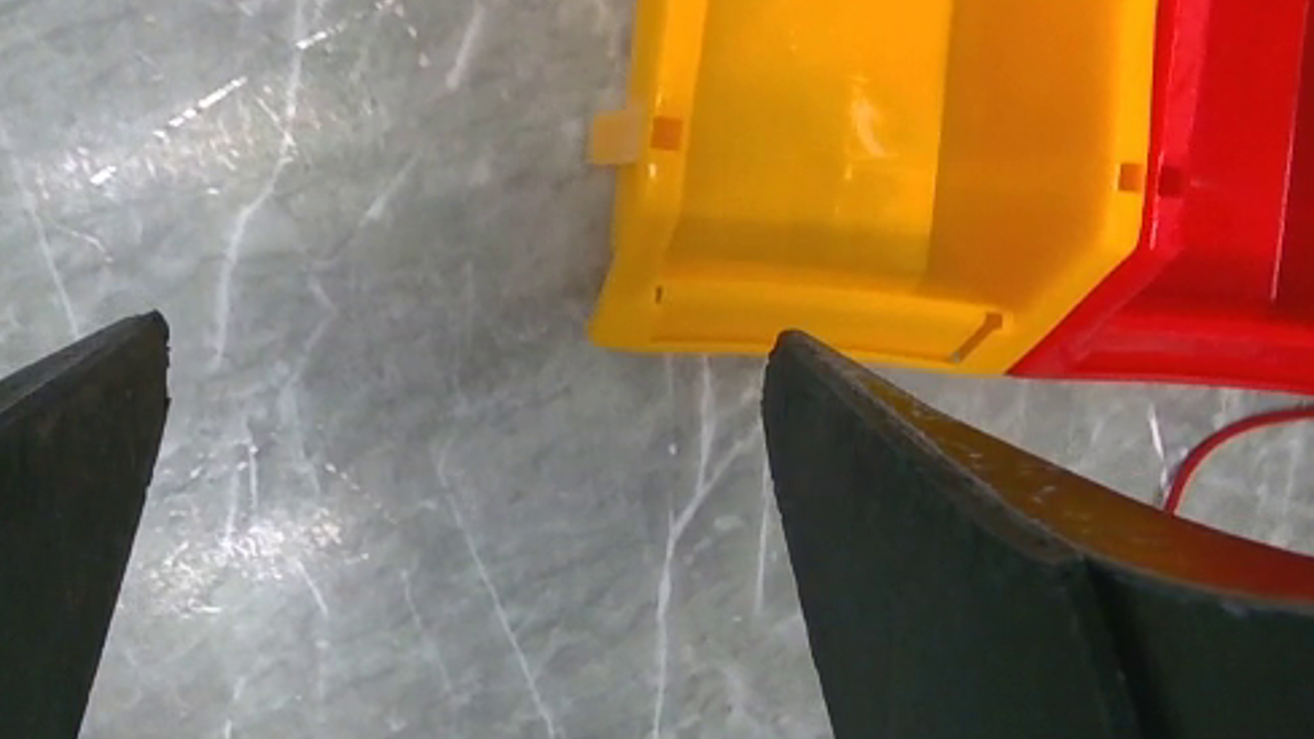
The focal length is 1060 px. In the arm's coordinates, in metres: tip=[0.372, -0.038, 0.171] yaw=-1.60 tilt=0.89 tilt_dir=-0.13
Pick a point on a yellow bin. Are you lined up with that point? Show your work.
Yellow bin: at (871, 4)
Spot straight below the gripper: (420, 286)
Offset right in the picture ~ 0.134 m
Offset up in the picture ~ 0.087 m
Picture right, in the arm's axes = (cos(yaw), sin(yaw)) = (cos(-1.60), sin(-1.60)) = (-0.029, -1.000)
Picture up, in the arm's axes = (-sin(yaw), cos(yaw)) = (1.000, -0.029)
Move = offset right * picture right + offset up * picture up = 0.134 * (-0.029, -1.000) + 0.087 * (1.000, -0.029) = (0.083, -0.137) m
Target = tip + move = (0.372, -0.038) + (0.083, -0.137) = (0.455, -0.175) m
Distance to move = sqrt(0.083**2 + (-0.137)**2) = 0.160 m
Lined up (within 0.02 m)? 0.160 >= 0.02, so no
